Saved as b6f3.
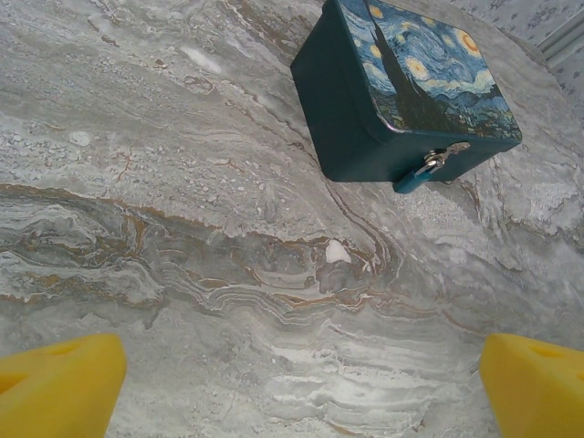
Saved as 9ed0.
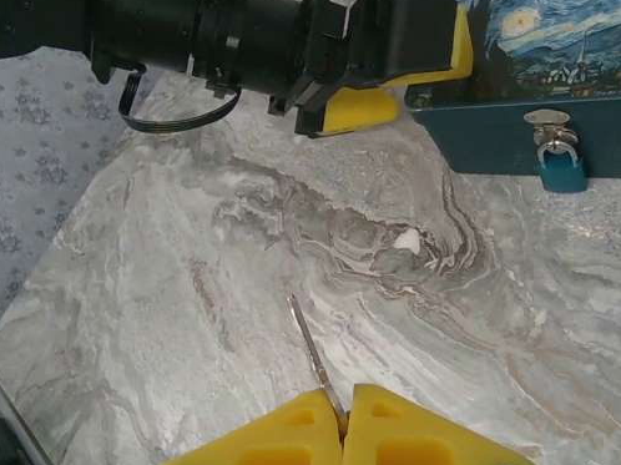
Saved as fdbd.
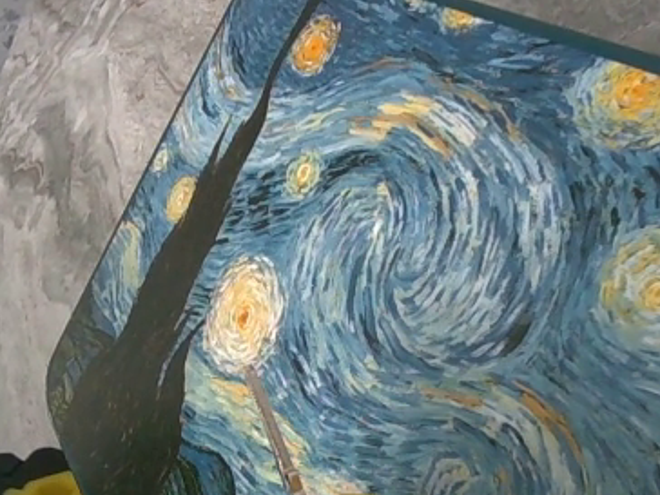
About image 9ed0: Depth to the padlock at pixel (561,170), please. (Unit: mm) 275mm
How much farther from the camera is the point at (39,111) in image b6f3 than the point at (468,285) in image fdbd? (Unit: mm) 102mm
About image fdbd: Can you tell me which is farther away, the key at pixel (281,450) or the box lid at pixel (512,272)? The key
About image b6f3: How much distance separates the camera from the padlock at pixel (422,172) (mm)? 301mm
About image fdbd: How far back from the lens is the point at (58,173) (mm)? 408mm
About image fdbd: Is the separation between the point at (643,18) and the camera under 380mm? Yes
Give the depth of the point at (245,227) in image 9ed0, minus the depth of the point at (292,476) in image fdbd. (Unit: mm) 340mm
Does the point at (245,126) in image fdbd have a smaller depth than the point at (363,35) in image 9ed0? Yes
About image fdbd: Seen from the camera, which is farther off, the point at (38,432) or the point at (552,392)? The point at (38,432)
